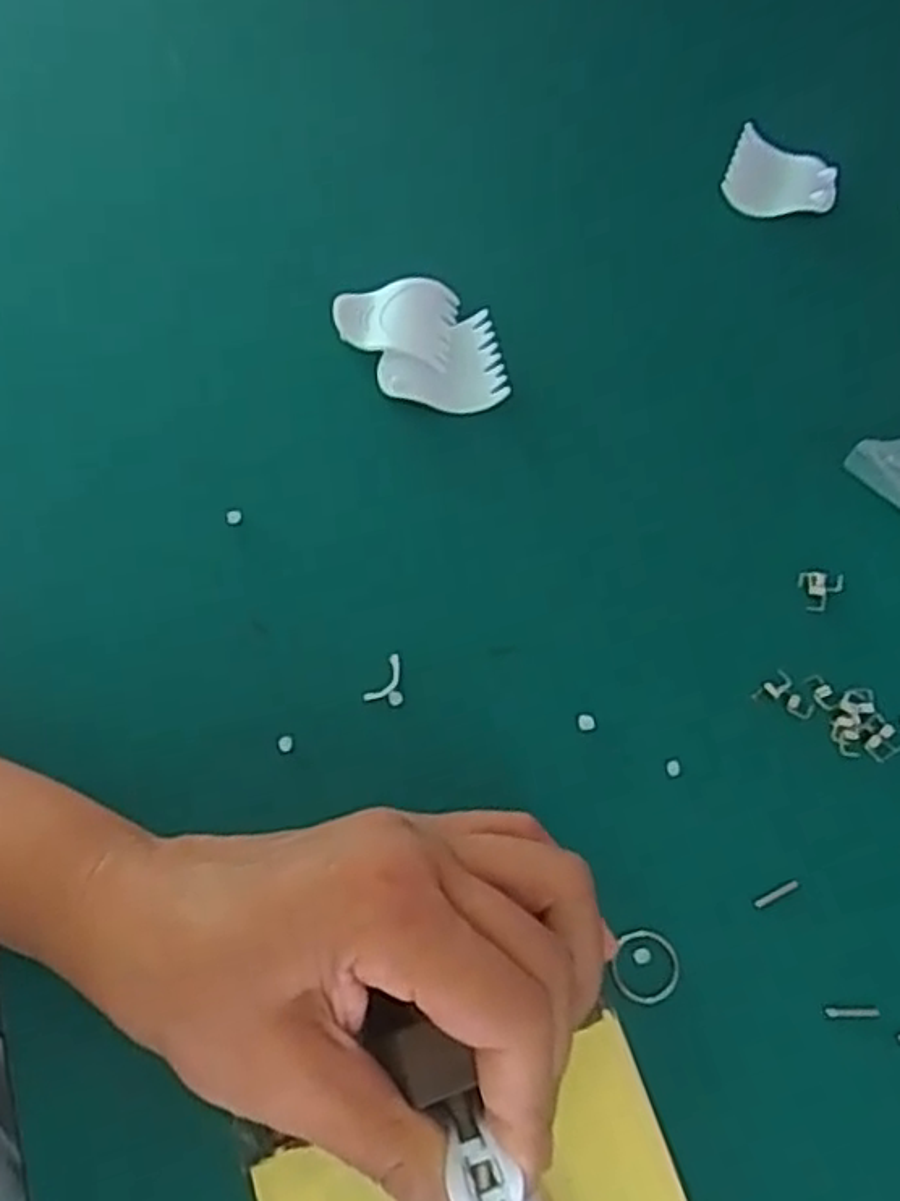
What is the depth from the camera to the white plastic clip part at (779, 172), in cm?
41.9
